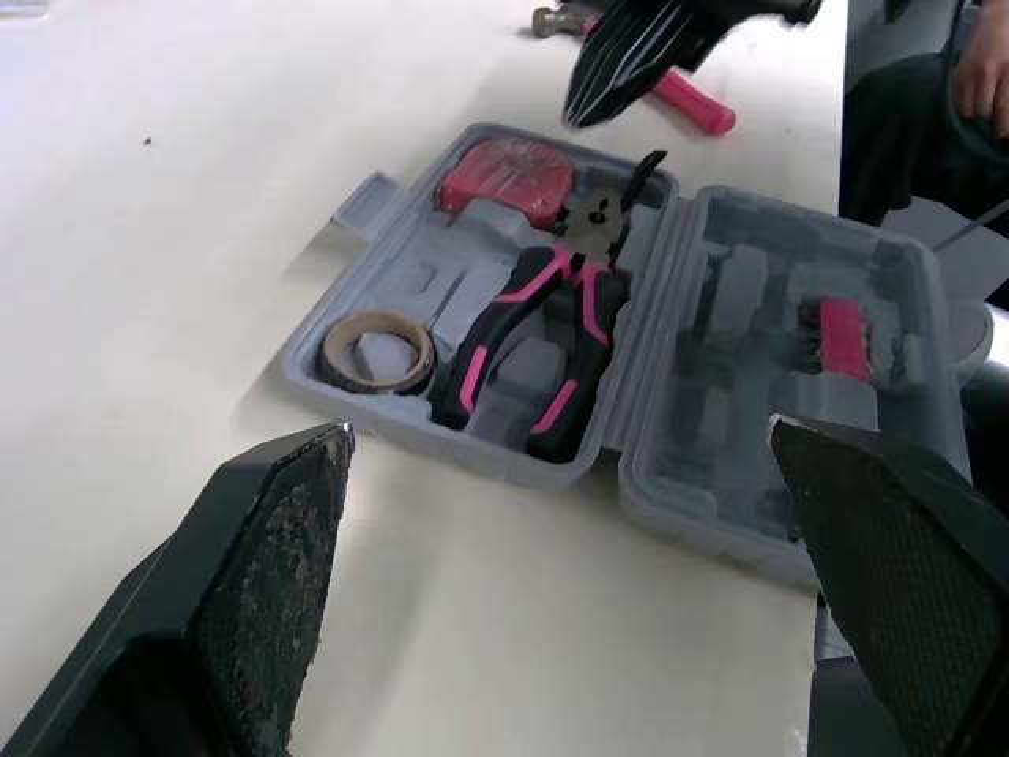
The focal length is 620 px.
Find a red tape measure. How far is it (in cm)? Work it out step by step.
Pixel: (508, 175)
Opposite edges: (448, 172), (571, 190)
Size in pixels = √((571 - 448)² + (190 - 172)²) = 124 px
True size ≈ 6.2 cm
Depth = focal length · true size / size in pixels = 620 · 6.2 / 124 = 31.0 cm
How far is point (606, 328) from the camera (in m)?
0.249
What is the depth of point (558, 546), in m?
0.204
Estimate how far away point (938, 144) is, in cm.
87.7
